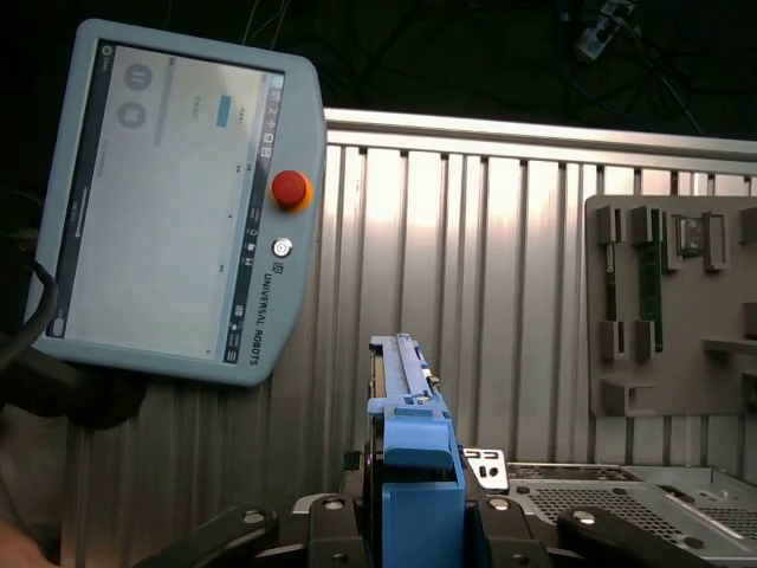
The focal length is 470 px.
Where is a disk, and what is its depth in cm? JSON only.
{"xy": [402, 392], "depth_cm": 14.5}
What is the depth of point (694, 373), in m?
0.458
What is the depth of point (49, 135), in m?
1.235
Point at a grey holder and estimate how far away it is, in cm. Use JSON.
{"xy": [627, 392], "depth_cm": 42.0}
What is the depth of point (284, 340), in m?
0.406
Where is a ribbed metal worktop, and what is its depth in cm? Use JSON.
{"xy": [509, 262], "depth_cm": 45.7}
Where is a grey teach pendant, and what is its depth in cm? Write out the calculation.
Position in the image: (179, 201)
Edges: (152, 373), (212, 40)
Size in pixels = √((212 − 152)² + (373 − 40)²) = 338 px
Real size ≈ 29.6 cm
Depth = focal length × real size / size in pixels = 470 × 29.6 / 338 = 41.2 cm
